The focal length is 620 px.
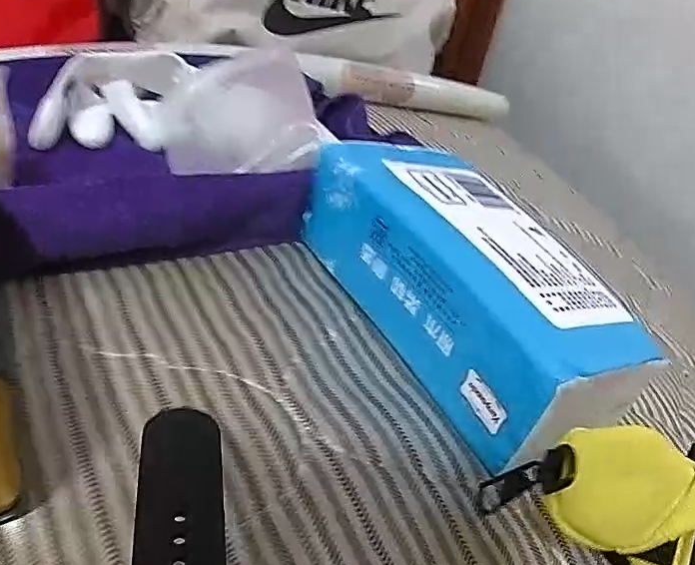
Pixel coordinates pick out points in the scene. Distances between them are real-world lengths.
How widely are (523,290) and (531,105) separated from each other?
62.2 centimetres

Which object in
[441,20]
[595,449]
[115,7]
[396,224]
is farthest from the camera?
[441,20]

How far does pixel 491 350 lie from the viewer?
214mm

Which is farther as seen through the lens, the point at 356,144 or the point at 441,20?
the point at 441,20

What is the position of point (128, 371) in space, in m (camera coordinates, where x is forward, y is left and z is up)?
(0.208, 0.078, -0.031)

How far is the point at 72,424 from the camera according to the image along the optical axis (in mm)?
181

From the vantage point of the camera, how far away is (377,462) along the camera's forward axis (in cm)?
21.0

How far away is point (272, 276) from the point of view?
0.932ft

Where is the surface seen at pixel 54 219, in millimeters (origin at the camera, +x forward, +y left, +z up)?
(223, 112, 29)

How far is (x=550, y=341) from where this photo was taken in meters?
0.20

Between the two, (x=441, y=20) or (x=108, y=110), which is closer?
(x=108, y=110)

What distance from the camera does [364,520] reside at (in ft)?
0.62

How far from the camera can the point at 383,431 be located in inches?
8.76

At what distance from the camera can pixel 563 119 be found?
2.394 ft

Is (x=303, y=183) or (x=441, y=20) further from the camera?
(x=441, y=20)

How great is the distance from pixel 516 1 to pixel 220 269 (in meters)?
0.67

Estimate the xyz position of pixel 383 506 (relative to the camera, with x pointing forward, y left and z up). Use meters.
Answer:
(0.195, -0.014, -0.073)

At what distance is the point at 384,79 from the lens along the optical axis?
0.56 metres

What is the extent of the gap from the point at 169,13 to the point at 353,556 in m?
0.46

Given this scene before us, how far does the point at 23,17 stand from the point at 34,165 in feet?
0.69

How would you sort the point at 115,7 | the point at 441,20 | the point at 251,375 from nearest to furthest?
the point at 251,375, the point at 115,7, the point at 441,20

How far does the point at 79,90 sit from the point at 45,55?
0.261 ft

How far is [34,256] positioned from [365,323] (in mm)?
145
